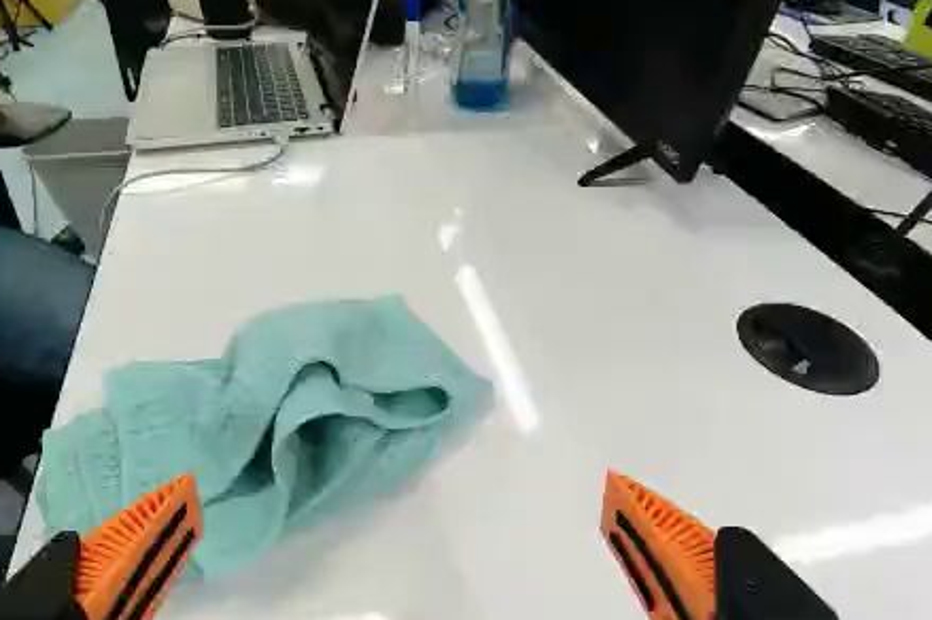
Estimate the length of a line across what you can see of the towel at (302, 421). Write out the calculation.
True size: about 24.3 cm
Edge pixels: (44, 518), (462, 362)
Apparent size = sqrt((462 - 44)^2 + (518 - 362)^2) = 446 px
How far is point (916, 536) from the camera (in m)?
0.259
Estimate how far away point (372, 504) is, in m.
0.269
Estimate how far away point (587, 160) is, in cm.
53.9
